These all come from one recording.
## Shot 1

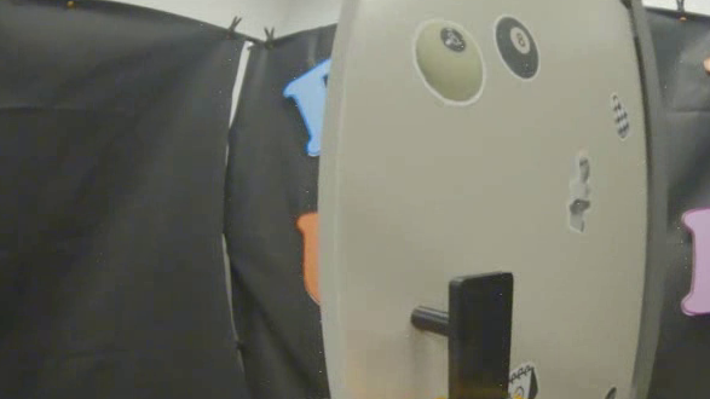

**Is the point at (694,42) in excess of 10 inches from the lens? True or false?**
True

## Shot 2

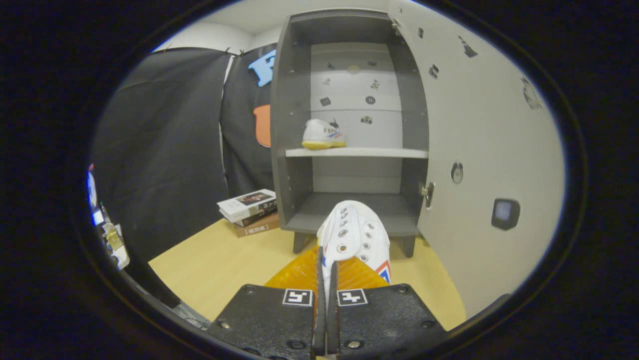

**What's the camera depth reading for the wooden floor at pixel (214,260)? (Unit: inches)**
About 14.1 inches

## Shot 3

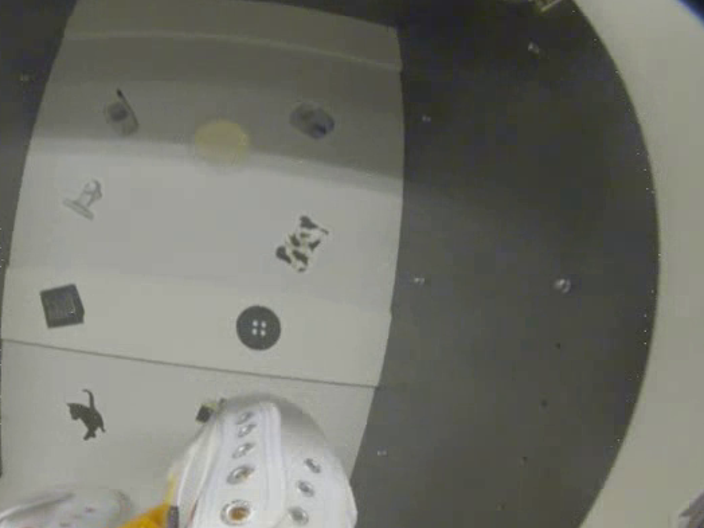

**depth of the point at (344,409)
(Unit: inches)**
About 13.6 inches

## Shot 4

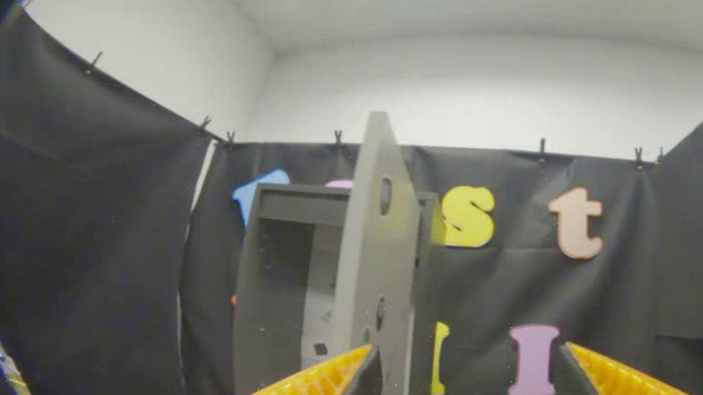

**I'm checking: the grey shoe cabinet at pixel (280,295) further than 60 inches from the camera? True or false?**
False

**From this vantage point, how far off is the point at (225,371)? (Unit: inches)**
About 43.9 inches

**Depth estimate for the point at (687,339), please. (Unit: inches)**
About 20.5 inches

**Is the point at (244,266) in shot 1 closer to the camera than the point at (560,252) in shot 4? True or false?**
False

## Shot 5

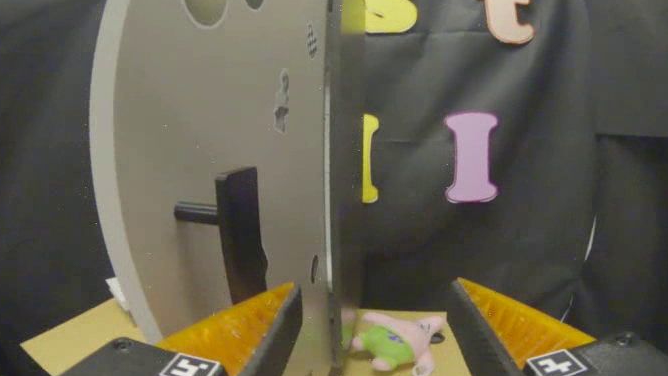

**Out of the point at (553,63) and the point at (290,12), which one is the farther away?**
The point at (553,63)

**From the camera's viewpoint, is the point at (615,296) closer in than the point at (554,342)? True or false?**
False

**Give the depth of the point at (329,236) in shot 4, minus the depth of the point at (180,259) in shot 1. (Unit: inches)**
-6.4 inches

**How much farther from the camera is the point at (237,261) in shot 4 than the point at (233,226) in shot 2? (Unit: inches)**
27.9 inches

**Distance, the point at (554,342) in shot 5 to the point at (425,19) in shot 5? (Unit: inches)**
About 37.7 inches

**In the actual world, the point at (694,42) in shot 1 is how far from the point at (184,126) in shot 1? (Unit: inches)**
About 59.0 inches

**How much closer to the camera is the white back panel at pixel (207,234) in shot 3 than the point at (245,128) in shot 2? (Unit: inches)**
20.4 inches

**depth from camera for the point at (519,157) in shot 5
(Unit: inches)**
About 31.9 inches

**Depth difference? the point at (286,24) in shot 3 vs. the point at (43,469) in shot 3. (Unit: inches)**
About 4.5 inches

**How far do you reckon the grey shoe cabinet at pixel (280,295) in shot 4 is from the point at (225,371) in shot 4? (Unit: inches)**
About 25.6 inches

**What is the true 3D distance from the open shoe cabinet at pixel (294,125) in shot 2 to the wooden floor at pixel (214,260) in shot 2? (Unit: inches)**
About 21.2 inches

